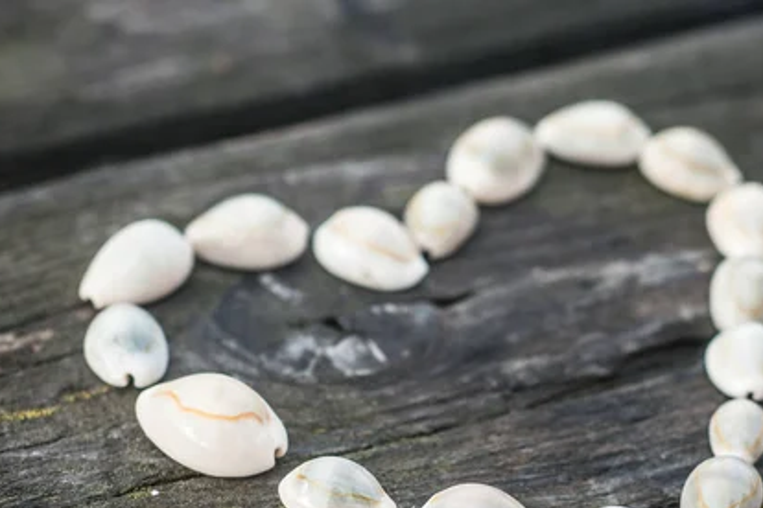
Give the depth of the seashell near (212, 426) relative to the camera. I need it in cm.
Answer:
The depth is 28.4 cm.
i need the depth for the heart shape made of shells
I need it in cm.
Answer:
It's about 32.5 cm away.
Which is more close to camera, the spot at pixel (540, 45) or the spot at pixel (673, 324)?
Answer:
The spot at pixel (673, 324) is in front.
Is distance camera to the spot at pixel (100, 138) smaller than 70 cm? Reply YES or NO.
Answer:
YES
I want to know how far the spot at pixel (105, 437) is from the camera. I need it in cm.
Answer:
Around 29.2 cm.
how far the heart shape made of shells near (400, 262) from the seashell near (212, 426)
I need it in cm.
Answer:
My estimate is 5.6 cm.
